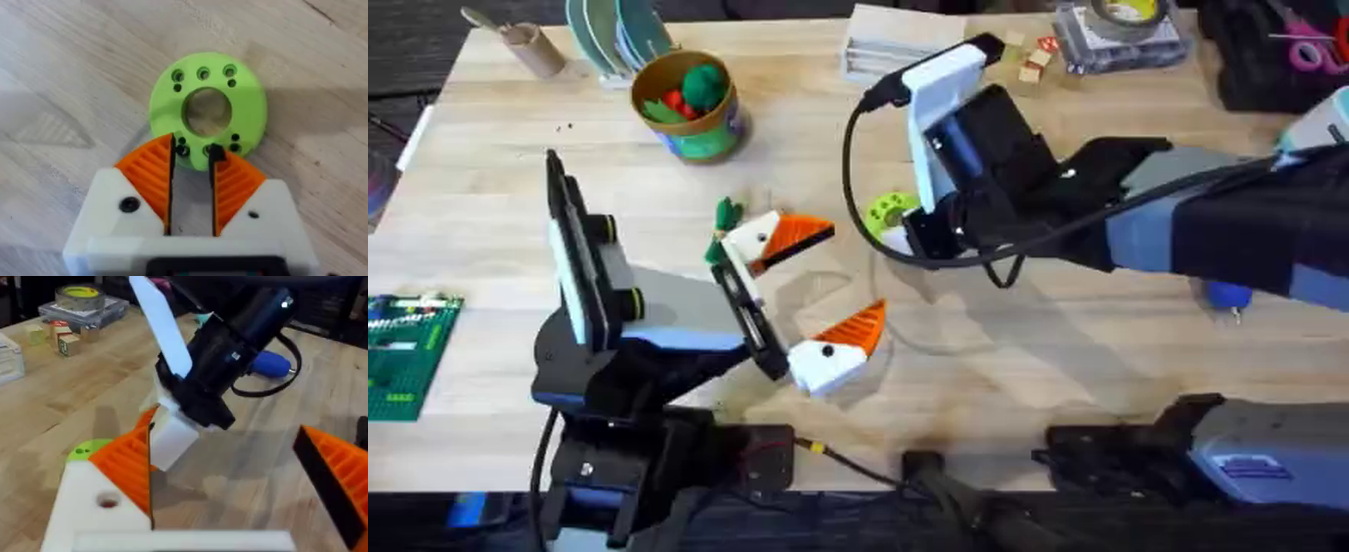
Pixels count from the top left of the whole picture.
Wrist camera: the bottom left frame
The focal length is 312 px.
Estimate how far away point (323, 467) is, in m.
0.138
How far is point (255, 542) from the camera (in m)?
0.090
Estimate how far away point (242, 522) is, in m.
0.341
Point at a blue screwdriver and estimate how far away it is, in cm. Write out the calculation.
Pixel: (268, 362)
Opposite edges: (267, 376), (275, 353)
Span in pixels = √((275 - 267)² + (376 - 353)²) = 24 px
Actual span ≈ 4.7 cm
Distance from the camera = focal length × actual span / span in pixels = 312 × 4.7 / 24 = 61.1 cm
